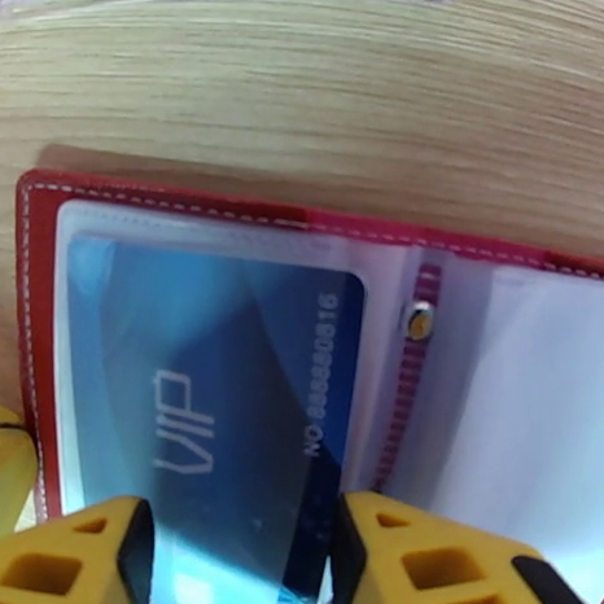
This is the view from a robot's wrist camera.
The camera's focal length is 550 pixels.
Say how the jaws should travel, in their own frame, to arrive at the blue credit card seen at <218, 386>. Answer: It's 0.005 m left, 0.024 m up and 0.011 m forward.
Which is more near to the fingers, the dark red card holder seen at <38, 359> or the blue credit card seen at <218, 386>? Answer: It would be the blue credit card.
